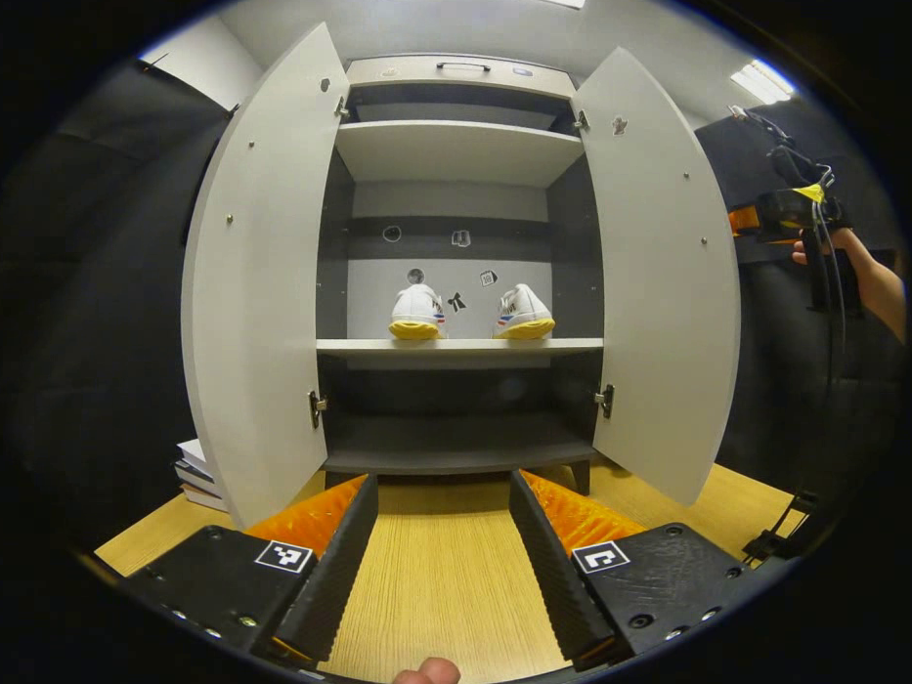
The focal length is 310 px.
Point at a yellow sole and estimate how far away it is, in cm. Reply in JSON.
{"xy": [406, 329], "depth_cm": 40.8}
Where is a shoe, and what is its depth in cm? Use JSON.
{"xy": [523, 321], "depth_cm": 41.4}
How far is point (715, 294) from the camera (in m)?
0.240
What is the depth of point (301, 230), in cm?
37.1
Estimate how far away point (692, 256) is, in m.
0.266
